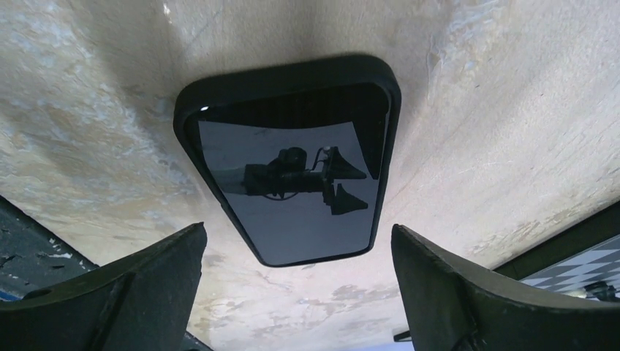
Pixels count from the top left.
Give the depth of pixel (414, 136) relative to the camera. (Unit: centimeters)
13.8
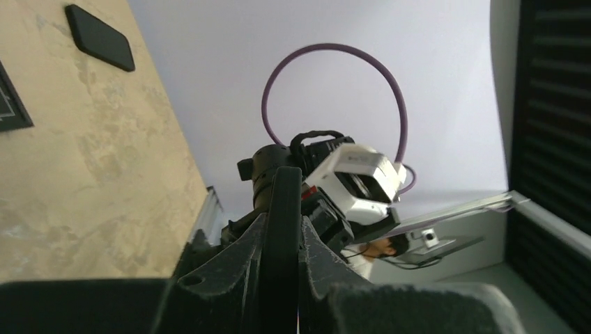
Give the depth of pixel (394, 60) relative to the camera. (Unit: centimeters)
81.8
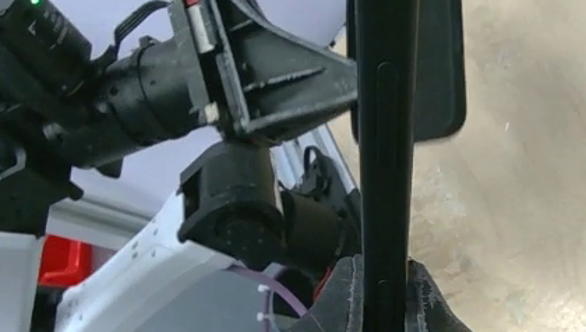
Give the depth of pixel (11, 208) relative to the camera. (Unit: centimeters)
41.4
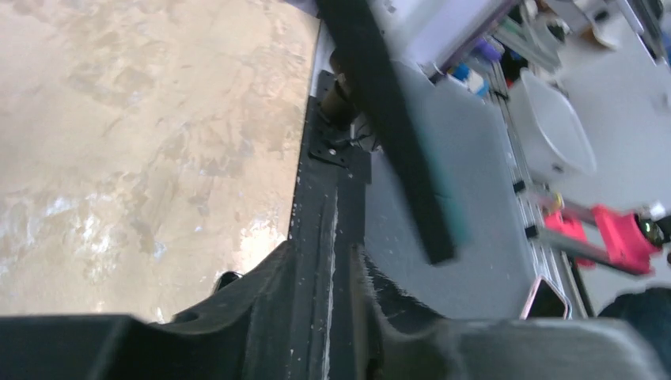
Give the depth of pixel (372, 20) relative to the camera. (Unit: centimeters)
7.3
